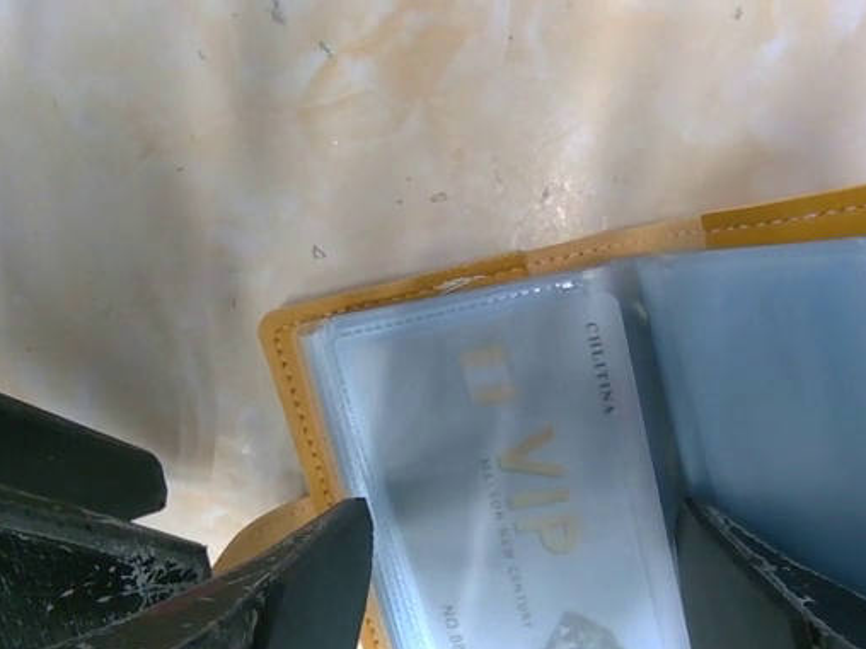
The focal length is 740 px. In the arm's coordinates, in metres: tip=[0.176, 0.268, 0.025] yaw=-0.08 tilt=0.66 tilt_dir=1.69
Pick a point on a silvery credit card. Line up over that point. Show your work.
Silvery credit card: at (479, 382)
Going straight down, the gripper lands at: (523, 513)
Offset right in the image ~ -0.007 m
Offset up in the image ~ 0.028 m
Image right, in the arm's axes = (cos(yaw), sin(yaw)) = (cos(-0.08), sin(-0.08)) = (0.997, -0.080)
Image up, in the arm's axes = (-sin(yaw), cos(yaw)) = (0.080, 0.997)
Move = offset right * image right + offset up * image up = -0.007 * (0.997, -0.080) + 0.028 * (0.080, 0.997) = (-0.005, 0.028) m
Target = tip + move = (0.176, 0.268) + (-0.005, 0.028) = (0.171, 0.296) m
Distance to move = sqrt((-0.005)**2 + 0.028**2) = 0.028 m
Lined up before moving (within 0.02 m)? 0.028 >= 0.02, so no
